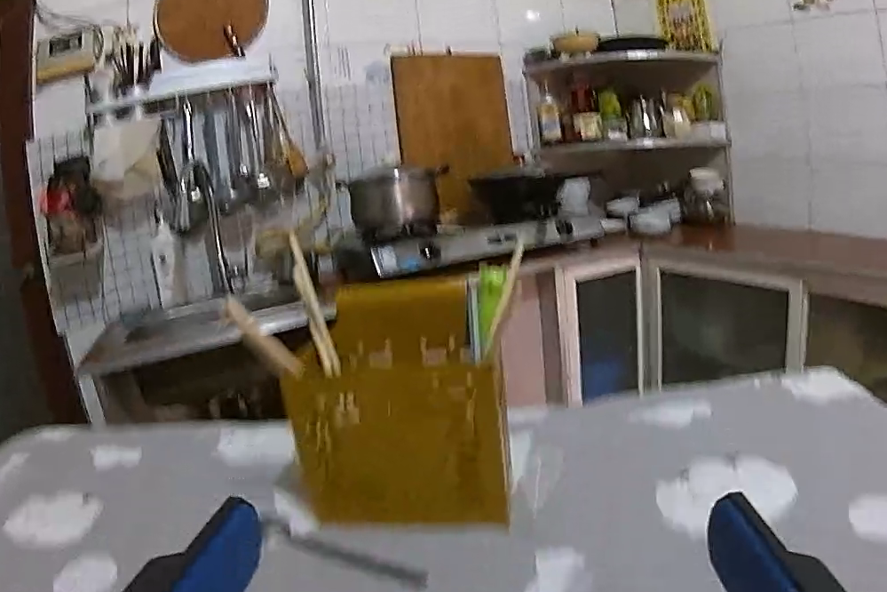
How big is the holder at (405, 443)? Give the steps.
Actual size ≈ 18.3 cm
Opposite edges: (385, 284), (400, 523)
Size in pixels = sqrt((400 - 385)^2 + (523 - 284)^2) = 239 px
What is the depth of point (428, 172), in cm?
138.8
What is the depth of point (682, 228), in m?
1.775
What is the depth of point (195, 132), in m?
1.363
